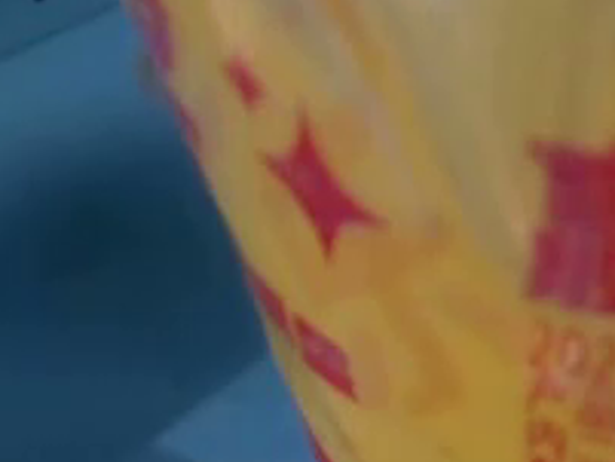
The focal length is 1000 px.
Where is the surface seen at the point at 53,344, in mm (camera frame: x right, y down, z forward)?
(-83, 39, 361)

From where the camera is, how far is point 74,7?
0.40 meters

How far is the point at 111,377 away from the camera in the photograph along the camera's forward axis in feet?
1.19

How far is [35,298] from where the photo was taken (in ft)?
1.20

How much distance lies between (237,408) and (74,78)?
132 millimetres

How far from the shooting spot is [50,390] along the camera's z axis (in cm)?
35.5

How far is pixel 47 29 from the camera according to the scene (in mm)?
395

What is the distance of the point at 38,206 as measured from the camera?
37.6 cm

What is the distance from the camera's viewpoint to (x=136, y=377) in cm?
36.4

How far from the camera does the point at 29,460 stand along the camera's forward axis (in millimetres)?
344

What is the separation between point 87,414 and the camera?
1.164 feet

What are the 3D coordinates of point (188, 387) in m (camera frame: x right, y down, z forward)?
(-0.041, 0.055, 0.367)

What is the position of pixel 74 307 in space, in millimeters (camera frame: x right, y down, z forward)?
(-77, 27, 367)
